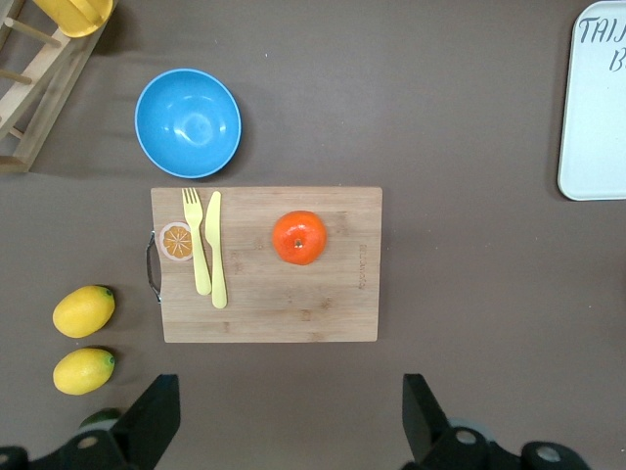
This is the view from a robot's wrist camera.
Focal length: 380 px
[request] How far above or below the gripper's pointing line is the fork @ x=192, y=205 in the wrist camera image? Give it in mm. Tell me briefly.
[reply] Offset is 78 mm up.
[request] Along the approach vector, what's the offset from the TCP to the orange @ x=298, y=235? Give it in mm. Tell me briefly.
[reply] About 333 mm.
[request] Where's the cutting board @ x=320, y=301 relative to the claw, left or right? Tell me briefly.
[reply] Right, judging by the image.
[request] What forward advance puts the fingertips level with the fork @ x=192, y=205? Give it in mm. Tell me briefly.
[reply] About 377 mm along the axis.
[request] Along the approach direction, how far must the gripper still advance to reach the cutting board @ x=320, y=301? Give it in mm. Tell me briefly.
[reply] The cutting board @ x=320, y=301: 402 mm.
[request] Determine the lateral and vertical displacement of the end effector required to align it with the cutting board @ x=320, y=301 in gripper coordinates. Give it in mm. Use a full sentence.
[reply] Move the gripper 16 mm to the right and 66 mm down.
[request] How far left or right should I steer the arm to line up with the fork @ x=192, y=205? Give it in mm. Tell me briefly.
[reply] Estimate: 165 mm to the left.
